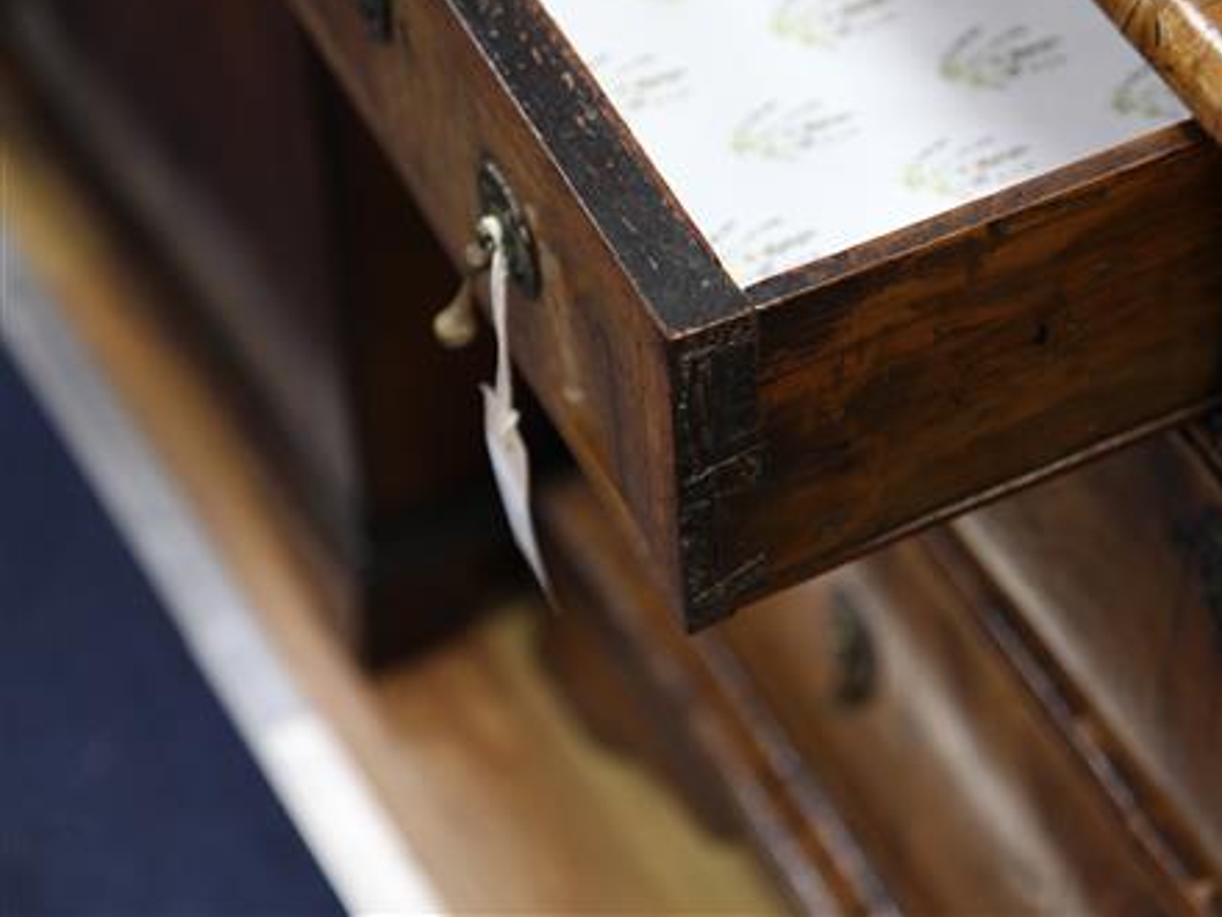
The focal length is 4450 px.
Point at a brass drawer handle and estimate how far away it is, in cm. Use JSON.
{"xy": [481, 254], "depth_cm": 116.4}
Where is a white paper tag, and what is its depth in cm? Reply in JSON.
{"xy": [509, 437], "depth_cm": 118.9}
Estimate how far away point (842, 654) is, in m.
1.470
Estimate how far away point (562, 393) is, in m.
1.170
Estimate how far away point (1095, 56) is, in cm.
120.3
